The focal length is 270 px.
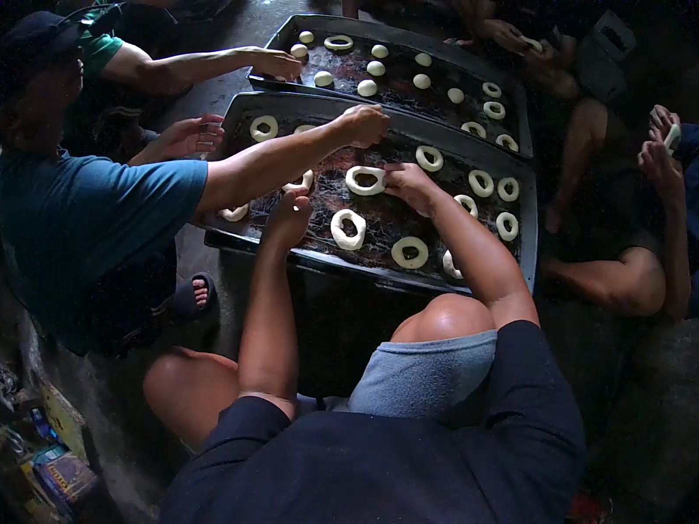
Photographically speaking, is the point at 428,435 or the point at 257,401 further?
the point at 257,401

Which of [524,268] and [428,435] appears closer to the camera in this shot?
[428,435]

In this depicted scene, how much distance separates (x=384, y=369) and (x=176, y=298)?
1.825 ft

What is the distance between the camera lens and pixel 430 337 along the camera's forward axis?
0.299 metres

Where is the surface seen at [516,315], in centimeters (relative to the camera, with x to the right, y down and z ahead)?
(22.8, 7.3, 31.1)

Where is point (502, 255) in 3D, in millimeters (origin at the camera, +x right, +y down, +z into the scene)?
(235, -10, 367)

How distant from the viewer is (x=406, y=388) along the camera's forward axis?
1.054 feet

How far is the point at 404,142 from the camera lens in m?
0.609

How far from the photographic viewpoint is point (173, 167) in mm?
265

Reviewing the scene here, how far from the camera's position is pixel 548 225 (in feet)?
2.130

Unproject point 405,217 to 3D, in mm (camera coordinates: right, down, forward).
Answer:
(126, -99, 585)

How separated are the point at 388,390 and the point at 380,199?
0.401 meters

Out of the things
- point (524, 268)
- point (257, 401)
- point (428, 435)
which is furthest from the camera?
point (524, 268)

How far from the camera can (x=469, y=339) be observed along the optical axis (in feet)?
0.898

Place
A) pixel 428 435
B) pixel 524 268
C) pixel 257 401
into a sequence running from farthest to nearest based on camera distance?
pixel 524 268 → pixel 257 401 → pixel 428 435

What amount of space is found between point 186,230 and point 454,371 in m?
0.752

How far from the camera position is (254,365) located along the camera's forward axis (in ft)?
1.126

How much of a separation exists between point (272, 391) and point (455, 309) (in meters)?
0.270

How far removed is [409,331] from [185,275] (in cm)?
64.5

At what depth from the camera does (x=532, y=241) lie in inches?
22.12

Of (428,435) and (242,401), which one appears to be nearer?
(428,435)

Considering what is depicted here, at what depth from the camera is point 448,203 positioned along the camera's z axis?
16.98 inches

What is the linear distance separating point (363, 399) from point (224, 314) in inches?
17.81
